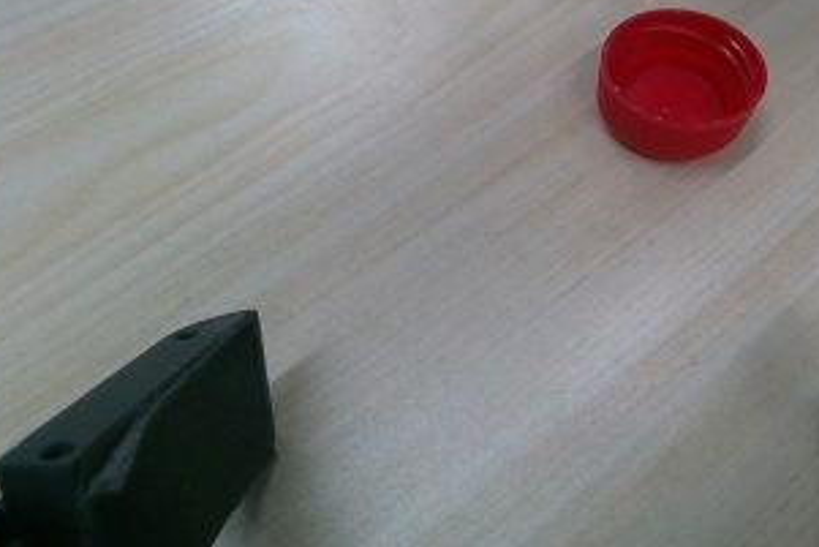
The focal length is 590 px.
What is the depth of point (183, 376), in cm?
6.5
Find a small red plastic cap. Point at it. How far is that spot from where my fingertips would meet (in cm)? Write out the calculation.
Where the fingertips would meet: pixel (545, 333), depth ≈ 11.4 cm
Small red plastic cap: pixel (681, 69), depth ≈ 12.8 cm
Ahead = object depth − fingertip depth = 12.8 − 11.4 = 1.4 cm
Right of the fingertips ≈ 3.1 cm
Down from the fingertips ≈ -5.6 cm
Distance = √(ahead² + right² + down²) = √(1.4² + 3.1² + (-5.6)²) = 6.6 cm
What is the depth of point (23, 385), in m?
0.101
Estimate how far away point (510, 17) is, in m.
0.141
